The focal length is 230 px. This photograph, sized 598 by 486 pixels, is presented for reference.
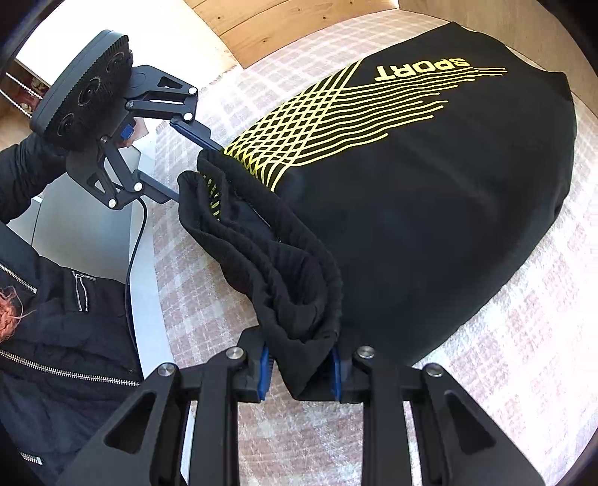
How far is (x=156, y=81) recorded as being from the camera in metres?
0.11

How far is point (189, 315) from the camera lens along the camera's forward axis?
0.18m

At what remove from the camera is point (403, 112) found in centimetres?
15.0

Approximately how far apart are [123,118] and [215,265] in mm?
144

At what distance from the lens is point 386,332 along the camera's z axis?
0.11 metres

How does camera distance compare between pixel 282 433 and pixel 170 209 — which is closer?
pixel 282 433

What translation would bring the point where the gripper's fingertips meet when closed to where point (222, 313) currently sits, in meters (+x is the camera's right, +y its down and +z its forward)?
(-0.061, 0.012, 0.040)

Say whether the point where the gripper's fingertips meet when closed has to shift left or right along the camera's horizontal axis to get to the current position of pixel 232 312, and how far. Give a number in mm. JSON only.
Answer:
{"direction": "left", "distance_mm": 52}

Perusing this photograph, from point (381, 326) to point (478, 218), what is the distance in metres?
0.09

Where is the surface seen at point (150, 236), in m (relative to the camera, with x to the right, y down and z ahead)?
(-0.191, -0.018, 0.253)

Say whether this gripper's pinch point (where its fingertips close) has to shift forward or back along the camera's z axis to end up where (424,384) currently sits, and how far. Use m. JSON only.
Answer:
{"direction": "back", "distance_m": 0.069}

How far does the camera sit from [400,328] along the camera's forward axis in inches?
4.39

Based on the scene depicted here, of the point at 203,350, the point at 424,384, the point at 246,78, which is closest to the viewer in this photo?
the point at 424,384

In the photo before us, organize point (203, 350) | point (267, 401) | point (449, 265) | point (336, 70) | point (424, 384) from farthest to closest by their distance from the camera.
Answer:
1. point (336, 70)
2. point (203, 350)
3. point (267, 401)
4. point (449, 265)
5. point (424, 384)

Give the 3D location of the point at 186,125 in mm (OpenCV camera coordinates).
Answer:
(-80, -88, 132)

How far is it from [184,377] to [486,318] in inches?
5.97

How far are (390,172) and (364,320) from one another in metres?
0.10

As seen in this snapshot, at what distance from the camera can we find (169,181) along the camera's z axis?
273mm

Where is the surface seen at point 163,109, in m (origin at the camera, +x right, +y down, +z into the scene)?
(-0.096, -0.100, 0.120)

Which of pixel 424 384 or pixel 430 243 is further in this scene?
pixel 430 243

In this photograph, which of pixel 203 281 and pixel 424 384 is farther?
pixel 203 281

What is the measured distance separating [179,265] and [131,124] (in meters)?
0.14

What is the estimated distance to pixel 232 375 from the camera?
6.9 centimetres

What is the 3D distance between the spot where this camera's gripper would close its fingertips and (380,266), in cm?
5.4

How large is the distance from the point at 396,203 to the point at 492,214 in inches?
2.62

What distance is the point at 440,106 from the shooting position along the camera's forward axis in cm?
14.1

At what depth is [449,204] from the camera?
0.12m
